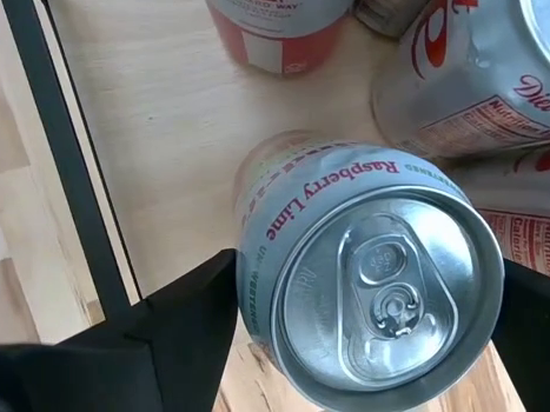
Query: Let me know the depth of the upright Raspberry Lime can at [366, 281]. Use m.
Result: About 0.083 metres.
Query: How far to the left or right of where the gripper is pointing is the upright Raspberry Lime can at [366, 281]? Use m.
Result: Left 0.003 metres.
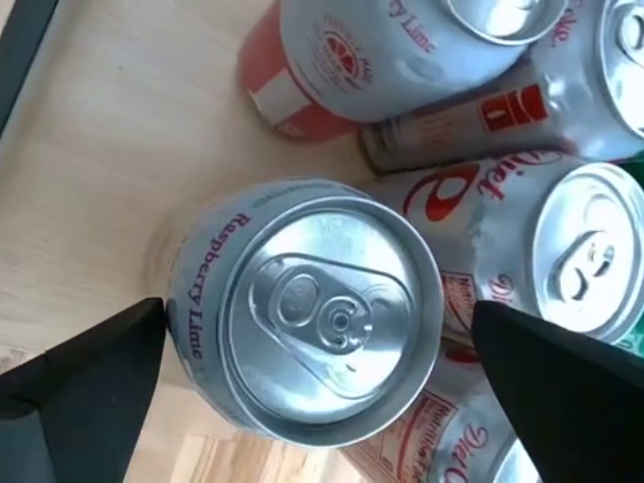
Query: Let me know the depth of the can at [313, 315]. Use m.
Result: About 0.095 metres.
Query: How far to the left or right of where the gripper is pointing is the can at [313, 315]? Use m.
Result: Left 0.005 metres.
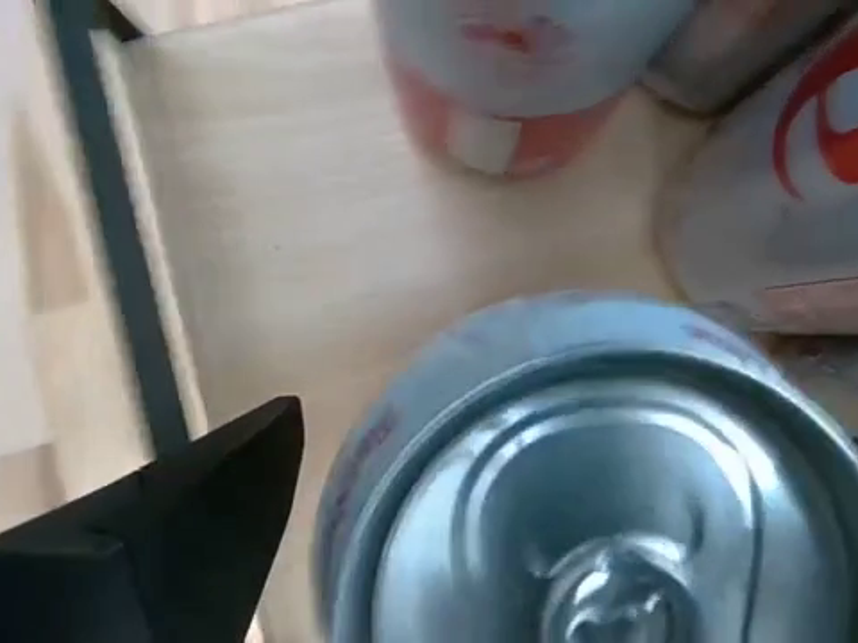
Query: Let me know the depth of the canned beverage at [608, 483]. Use m.
Result: About 0.060 metres.
Query: How far to the left or right of where the gripper is pointing is the canned beverage at [608, 483]? Use m.
Result: Right 0.003 metres.
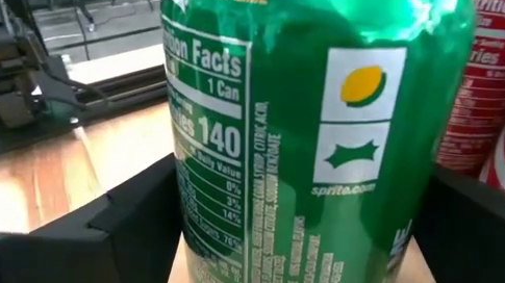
Query: Let me know the depth of the green lemon-lime aluminium can at [314, 106]. Use m.
Result: About 0.060 metres.
